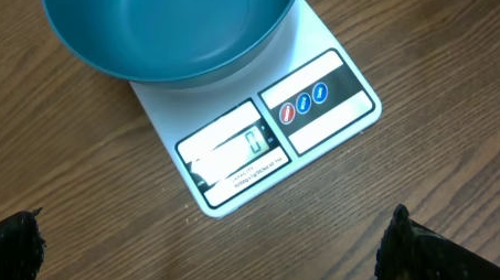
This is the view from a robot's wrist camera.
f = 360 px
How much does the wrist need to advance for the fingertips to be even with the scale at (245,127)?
0.160 metres
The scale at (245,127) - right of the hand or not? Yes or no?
Yes
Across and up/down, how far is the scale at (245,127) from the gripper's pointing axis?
Right by 0.022 metres / down by 0.057 metres
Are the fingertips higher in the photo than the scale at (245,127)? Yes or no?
No
